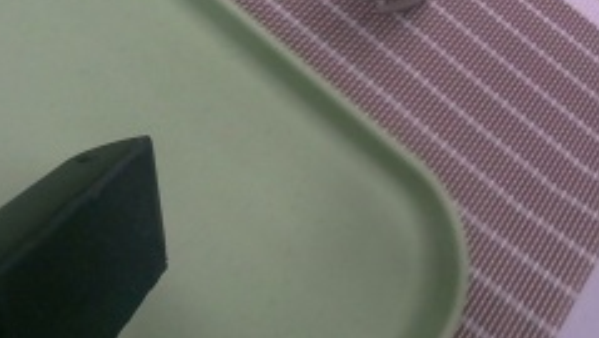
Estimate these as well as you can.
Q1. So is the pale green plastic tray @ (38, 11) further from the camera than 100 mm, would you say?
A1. yep

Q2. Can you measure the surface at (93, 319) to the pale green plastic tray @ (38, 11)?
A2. About 112 mm.

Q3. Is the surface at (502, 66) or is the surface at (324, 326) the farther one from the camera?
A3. The surface at (502, 66) lies farther out.

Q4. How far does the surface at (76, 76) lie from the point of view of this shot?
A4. Approximately 155 mm.

